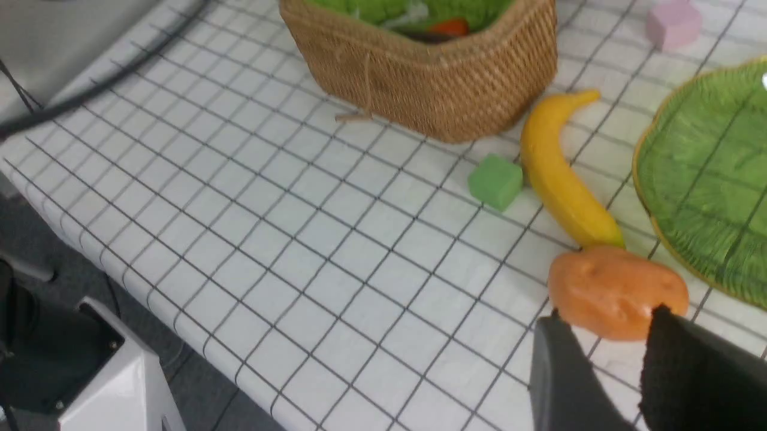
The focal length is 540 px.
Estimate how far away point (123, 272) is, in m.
0.579
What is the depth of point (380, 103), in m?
0.554
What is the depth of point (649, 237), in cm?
43.9
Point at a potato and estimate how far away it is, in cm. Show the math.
Location: (617, 290)
Edges: (599, 336), (633, 253)
Span in pixels = √((633 − 599)² + (336 − 253)²) = 90 px
True span ≈ 6.2 cm
Distance = focal length × true span ÷ span in pixels = 540 × 6.2 ÷ 90 = 37.2 cm
